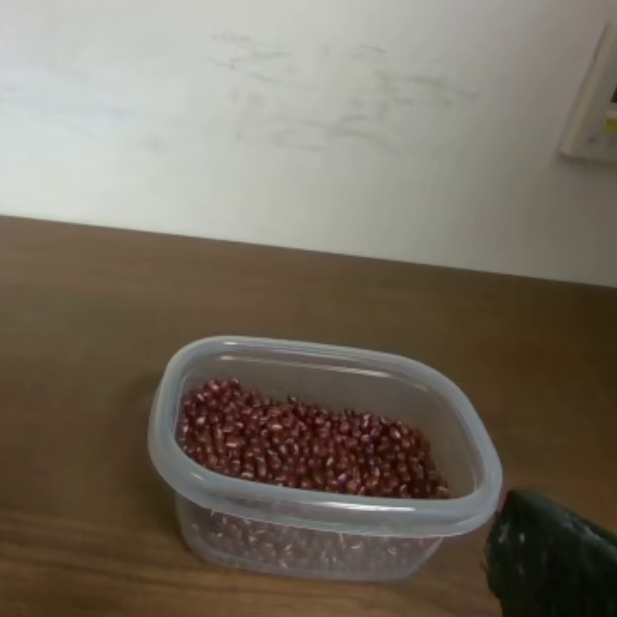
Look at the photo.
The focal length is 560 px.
For my lab report, what is the width of the bowl seen at [261, 528], in mm? 156
What's the camera's distance to the bowl seen at [261, 528], in mm? 242
